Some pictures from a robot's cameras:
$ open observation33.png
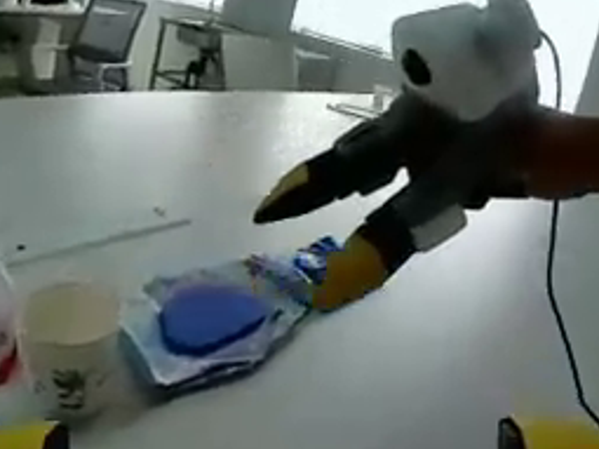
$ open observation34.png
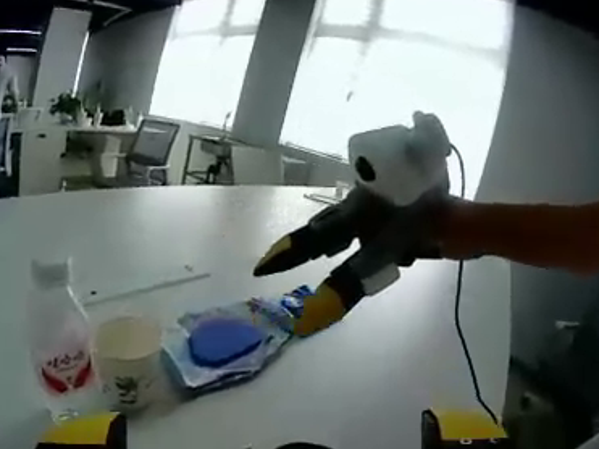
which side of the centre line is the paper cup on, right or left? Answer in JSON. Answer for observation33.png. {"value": "left"}
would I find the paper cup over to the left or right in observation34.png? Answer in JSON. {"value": "left"}
